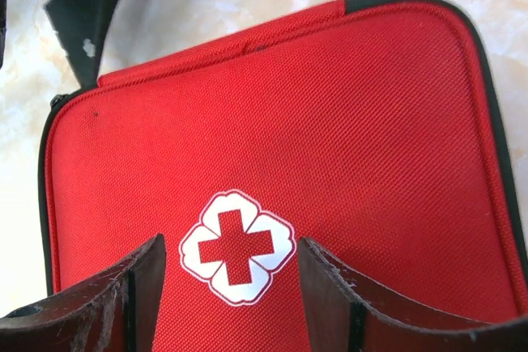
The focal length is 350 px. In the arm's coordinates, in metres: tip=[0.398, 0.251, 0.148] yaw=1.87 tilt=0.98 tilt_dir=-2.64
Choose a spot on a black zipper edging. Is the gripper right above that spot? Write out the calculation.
Black zipper edging: pixel (504, 162)
Spot straight below the gripper: (252, 241)
Error right in the picture ≈ 0.115 m
Error up in the picture ≈ 0.036 m
Picture right, in the arm's axes = (cos(yaw), sin(yaw)) = (cos(1.87), sin(1.87)) = (-0.295, 0.956)
Picture up, in the arm's axes = (-sin(yaw), cos(yaw)) = (-0.956, -0.295)
Move = error right · picture right + error up · picture up = 0.115 · (-0.295, 0.956) + 0.036 · (-0.956, -0.295) = (-0.068, 0.099) m
New position = tip + move = (0.398, 0.251) + (-0.068, 0.099) = (0.330, 0.350) m
Length of the move = √((-0.068)² + 0.099²) = 0.120 m
Lined up (within 0.02 m)? 0.120 ≥ 0.02, so no
